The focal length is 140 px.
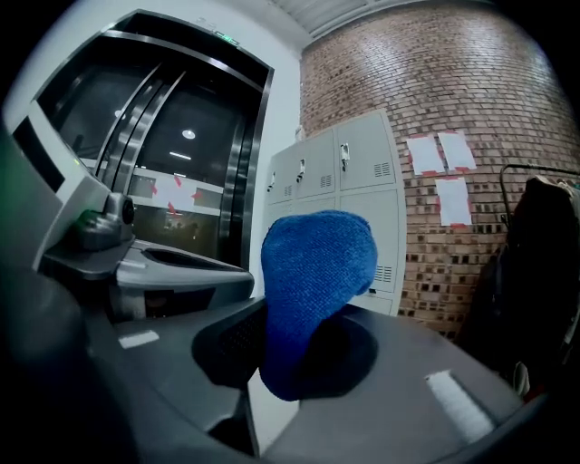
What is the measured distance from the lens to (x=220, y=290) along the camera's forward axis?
0.09 metres

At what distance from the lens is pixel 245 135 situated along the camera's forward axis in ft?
3.70

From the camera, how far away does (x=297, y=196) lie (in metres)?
0.85

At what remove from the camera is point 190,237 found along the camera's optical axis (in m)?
0.88

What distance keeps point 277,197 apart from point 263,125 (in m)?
0.74

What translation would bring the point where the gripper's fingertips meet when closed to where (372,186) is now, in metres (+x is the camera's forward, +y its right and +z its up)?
(0.435, 0.377, 0.248)

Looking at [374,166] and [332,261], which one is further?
[374,166]

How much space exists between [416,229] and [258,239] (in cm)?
112.0

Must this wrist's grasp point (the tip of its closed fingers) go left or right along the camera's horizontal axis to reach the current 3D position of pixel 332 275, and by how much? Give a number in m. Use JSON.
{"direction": "right", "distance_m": 0.028}

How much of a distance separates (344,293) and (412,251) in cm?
99.6

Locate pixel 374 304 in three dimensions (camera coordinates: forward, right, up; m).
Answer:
(0.479, 0.355, -0.316)

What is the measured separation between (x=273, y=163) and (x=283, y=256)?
116.1 centimetres

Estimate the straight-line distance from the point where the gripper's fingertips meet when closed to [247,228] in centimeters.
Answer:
91.8

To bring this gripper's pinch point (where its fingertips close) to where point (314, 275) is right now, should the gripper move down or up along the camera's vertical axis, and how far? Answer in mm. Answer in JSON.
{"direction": "up", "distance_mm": 29}

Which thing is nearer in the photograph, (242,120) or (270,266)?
(270,266)

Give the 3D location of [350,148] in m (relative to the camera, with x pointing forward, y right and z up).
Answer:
(0.625, 0.317, 0.430)

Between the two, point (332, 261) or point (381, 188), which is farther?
point (381, 188)

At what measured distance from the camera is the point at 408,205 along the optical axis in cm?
73.9

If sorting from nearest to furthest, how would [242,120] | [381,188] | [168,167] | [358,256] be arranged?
[358,256]
[381,188]
[168,167]
[242,120]

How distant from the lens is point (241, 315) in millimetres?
63

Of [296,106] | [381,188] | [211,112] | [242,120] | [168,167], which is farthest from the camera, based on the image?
[296,106]

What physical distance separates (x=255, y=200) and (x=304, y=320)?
3.473 feet

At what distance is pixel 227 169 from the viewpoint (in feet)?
3.51

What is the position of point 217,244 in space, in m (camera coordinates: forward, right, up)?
(1.017, -0.575, -0.115)

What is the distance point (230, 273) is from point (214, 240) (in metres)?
1.05

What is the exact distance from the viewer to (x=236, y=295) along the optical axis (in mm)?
101

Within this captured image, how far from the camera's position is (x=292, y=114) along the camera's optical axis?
1.45 m
